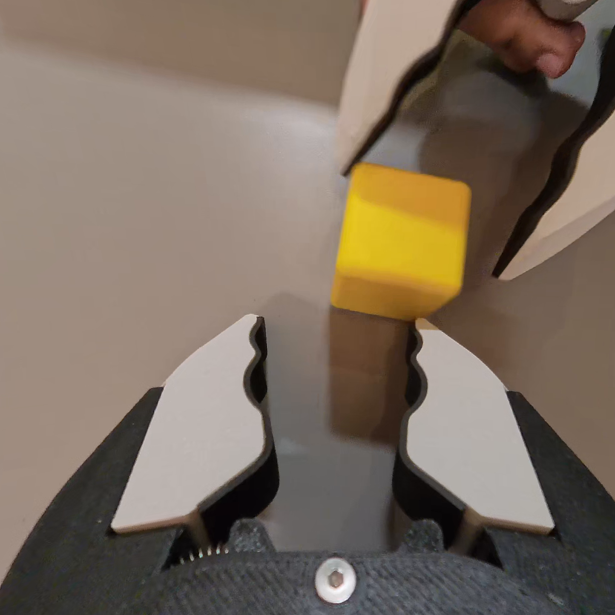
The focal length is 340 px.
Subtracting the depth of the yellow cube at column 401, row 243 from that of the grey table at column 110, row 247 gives 4.5 centimeters.
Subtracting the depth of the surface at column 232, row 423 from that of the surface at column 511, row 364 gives 6.2 centimeters.
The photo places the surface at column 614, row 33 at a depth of 9.9 centimeters.
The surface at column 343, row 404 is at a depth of 13.8 centimeters.
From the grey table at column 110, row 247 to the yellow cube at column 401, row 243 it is 12.2 centimeters.
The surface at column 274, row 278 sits 15.4 centimeters from the camera.
